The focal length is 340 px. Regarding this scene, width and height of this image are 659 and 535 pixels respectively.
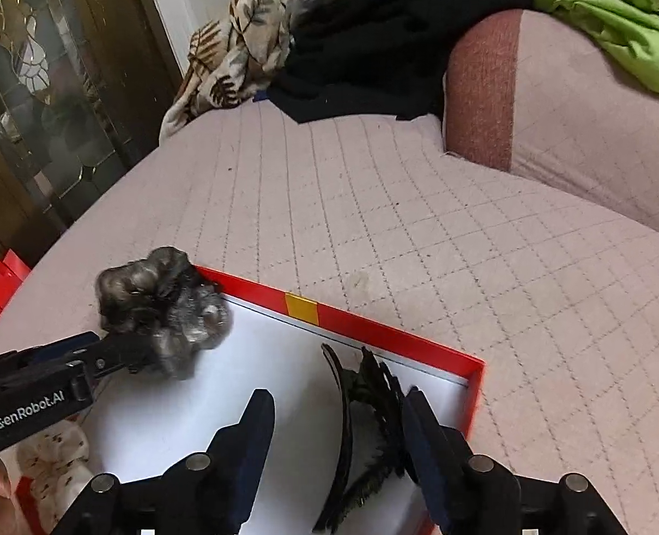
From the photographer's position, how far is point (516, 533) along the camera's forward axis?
4.3cm

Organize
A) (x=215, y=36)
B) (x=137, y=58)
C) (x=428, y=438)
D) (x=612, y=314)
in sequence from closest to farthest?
(x=428, y=438) < (x=612, y=314) < (x=215, y=36) < (x=137, y=58)

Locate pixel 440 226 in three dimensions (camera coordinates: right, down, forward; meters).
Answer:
(0.101, -0.039, 0.295)

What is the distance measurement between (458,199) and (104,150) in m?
0.962

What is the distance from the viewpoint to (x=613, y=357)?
173 mm

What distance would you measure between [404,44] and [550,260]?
1.152 feet

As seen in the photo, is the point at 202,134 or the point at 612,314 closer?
the point at 612,314

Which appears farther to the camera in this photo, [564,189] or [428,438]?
[564,189]

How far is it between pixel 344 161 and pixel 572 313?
0.965ft

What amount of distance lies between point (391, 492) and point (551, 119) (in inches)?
15.91

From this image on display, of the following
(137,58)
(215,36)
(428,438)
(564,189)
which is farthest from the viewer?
(137,58)

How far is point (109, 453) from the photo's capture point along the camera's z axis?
0.180 metres

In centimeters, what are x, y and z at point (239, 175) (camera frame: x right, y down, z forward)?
(-11.8, -12.4, 42.0)

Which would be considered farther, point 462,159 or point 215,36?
point 215,36

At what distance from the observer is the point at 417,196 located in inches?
13.14

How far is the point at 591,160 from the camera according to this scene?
0.293 meters

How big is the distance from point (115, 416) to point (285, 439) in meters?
0.143

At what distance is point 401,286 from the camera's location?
25.4cm

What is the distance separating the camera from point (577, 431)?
0.486 ft

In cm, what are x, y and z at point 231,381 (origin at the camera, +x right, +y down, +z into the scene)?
(-6.7, 7.6, 21.2)

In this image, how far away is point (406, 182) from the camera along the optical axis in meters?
0.355

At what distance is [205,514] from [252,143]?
1.599ft

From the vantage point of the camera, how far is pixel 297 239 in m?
0.313
